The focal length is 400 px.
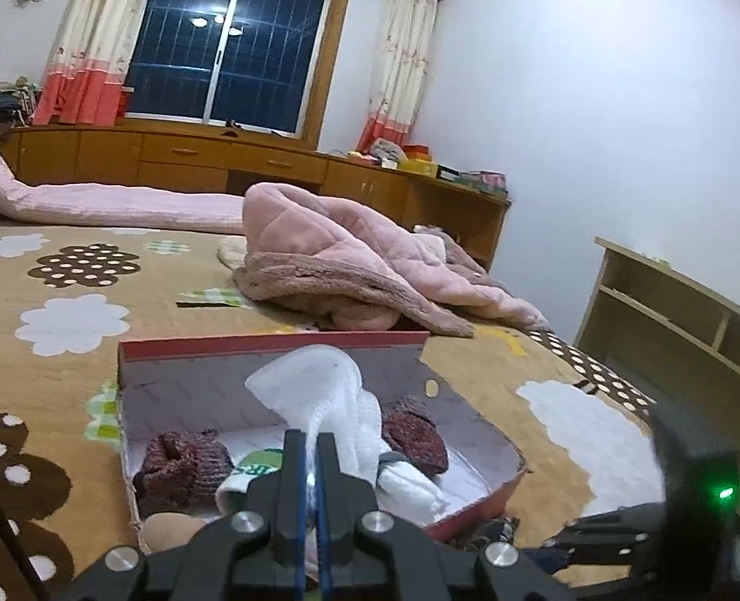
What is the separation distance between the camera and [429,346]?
1.943 ft

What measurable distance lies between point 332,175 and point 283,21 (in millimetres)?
1407

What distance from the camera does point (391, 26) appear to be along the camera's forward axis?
2560mm

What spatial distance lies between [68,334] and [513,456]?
489mm

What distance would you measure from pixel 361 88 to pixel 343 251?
265.8 centimetres

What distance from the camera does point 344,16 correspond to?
97.80 inches

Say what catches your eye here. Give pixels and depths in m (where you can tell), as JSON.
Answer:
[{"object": "pink blanket", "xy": [357, 278], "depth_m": 0.561}, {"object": "thin white cloth", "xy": [320, 390], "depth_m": 0.139}, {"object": "red cardboard box", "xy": [481, 503], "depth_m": 0.238}, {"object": "wooden shelf", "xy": [709, 351]}]

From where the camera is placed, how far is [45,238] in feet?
2.23

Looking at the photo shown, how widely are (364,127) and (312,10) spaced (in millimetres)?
1085

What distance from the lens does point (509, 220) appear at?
84.23 inches

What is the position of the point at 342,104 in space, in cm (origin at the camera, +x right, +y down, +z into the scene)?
(-15.5, -146.5, 271.5)

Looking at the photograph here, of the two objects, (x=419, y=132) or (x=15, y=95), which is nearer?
(x=15, y=95)

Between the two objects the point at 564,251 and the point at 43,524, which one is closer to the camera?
the point at 43,524

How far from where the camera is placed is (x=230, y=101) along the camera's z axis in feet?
8.24

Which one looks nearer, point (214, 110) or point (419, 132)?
point (214, 110)

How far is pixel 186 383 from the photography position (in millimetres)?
263

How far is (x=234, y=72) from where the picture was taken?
8.046ft

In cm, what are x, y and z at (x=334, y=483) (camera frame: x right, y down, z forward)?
(-0.8, 4.4, 9.0)
